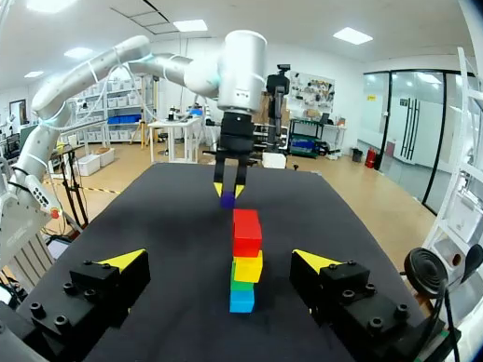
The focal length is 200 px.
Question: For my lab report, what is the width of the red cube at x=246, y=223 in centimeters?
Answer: ~3.1 cm

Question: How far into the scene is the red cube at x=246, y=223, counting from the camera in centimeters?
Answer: ~23.2 cm

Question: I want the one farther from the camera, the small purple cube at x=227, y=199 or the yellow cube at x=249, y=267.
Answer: The small purple cube

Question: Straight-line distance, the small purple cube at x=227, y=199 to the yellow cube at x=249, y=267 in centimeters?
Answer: ~26.3 cm

